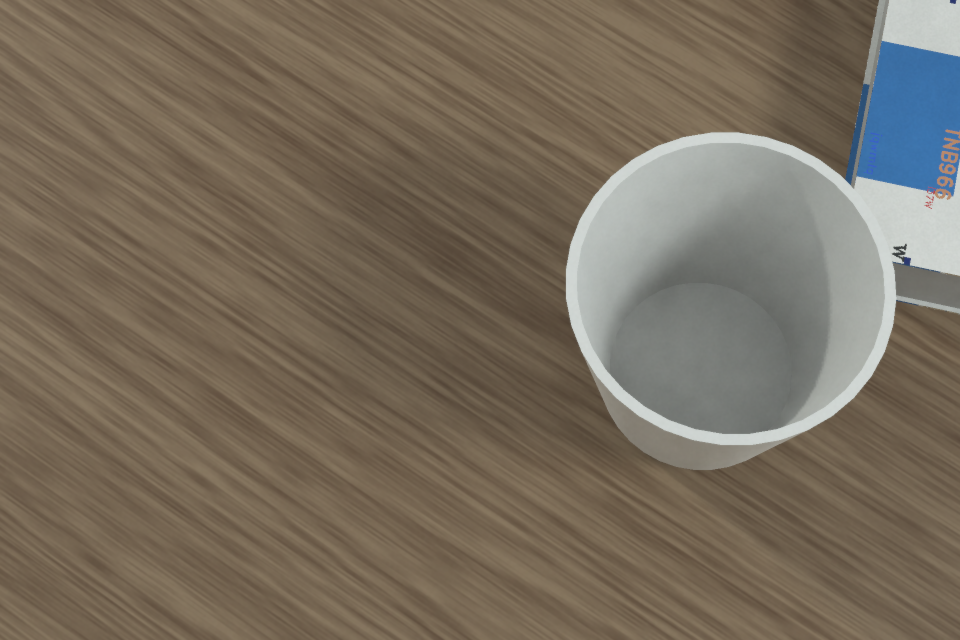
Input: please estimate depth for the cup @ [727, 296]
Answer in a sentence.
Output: The camera sees the cup @ [727, 296] at a depth of 60.5 centimeters.
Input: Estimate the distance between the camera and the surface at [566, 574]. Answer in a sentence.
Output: Seen from the camera, the surface at [566, 574] lies at a depth of 58.3 centimeters.
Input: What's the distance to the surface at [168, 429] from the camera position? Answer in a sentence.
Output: Seen from the camera, the surface at [168, 429] lies at a depth of 59.8 centimeters.
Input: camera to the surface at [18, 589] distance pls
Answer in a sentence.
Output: The distance between the lens and the surface at [18, 589] is 58.4 centimeters.
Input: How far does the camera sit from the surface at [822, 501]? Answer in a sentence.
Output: The surface at [822, 501] has a depth from the camera of 58.9 centimeters.
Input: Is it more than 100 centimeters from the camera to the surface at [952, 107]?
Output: no
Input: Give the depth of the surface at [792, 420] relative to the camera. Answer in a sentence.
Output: From the viewpoint of this photo, the surface at [792, 420] is 55.5 centimeters away.
